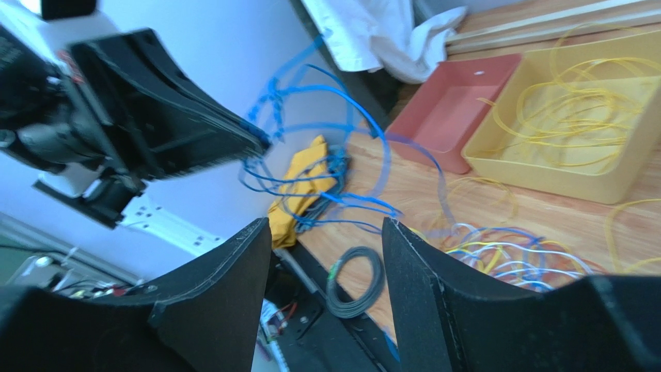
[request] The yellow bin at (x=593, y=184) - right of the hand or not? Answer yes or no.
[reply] yes
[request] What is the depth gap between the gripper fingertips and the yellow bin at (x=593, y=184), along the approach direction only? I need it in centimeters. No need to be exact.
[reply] 14 cm
